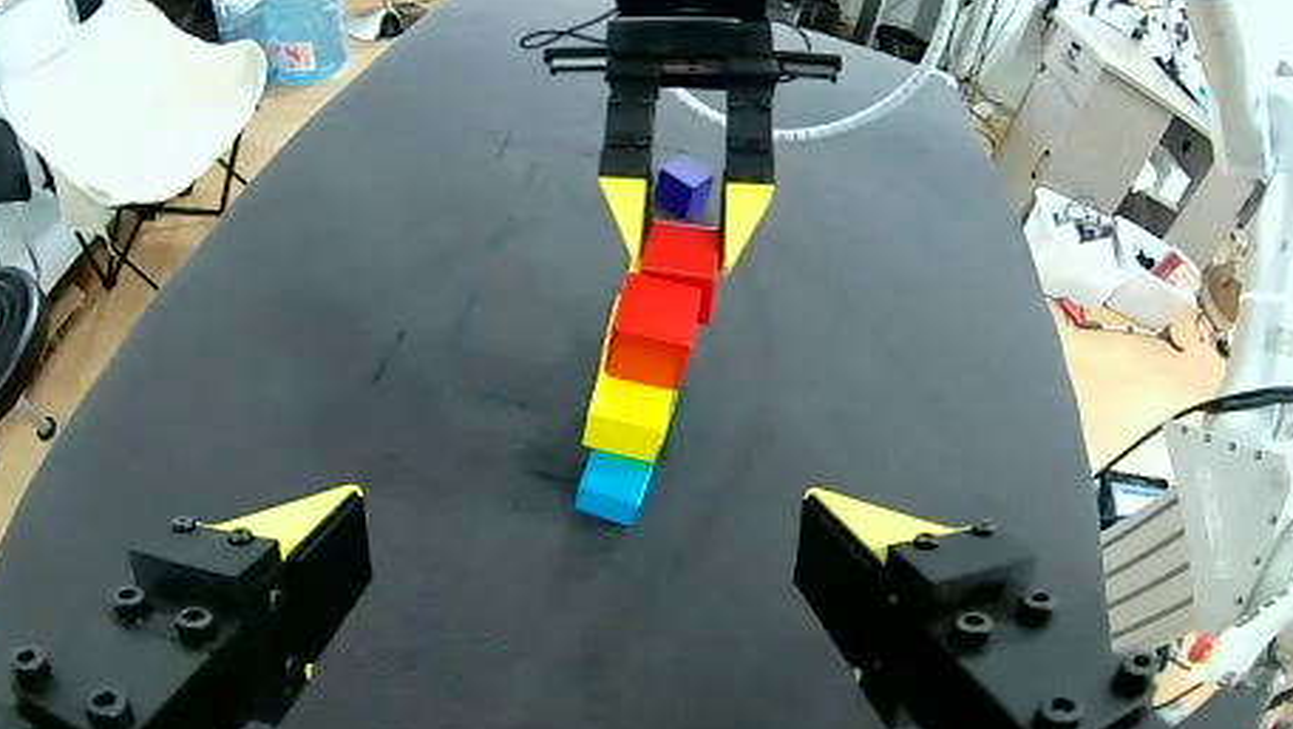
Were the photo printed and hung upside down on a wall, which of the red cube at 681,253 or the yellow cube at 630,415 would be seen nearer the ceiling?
the yellow cube
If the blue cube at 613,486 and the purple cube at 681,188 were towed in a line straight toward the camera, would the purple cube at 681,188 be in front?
no
